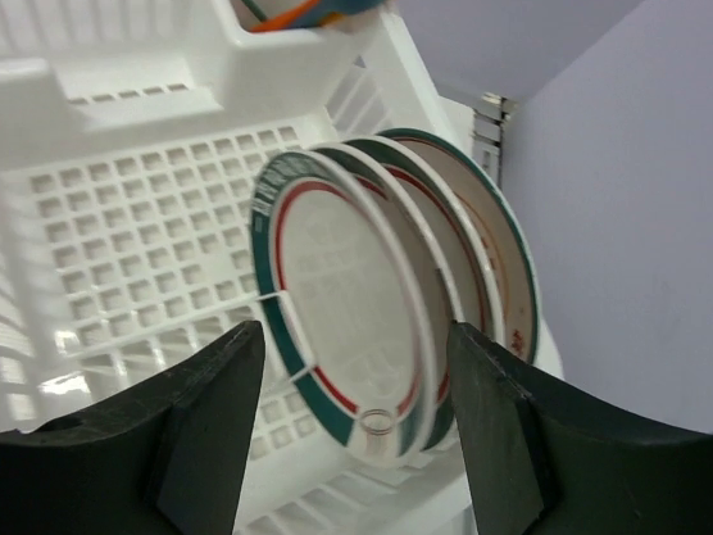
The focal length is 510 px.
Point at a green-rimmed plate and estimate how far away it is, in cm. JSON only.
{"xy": [327, 250], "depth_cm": 32.2}
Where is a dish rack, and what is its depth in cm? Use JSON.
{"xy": [119, 112], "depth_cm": 37.2}
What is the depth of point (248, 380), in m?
0.126
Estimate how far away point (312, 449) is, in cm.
38.2
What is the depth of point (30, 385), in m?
0.286
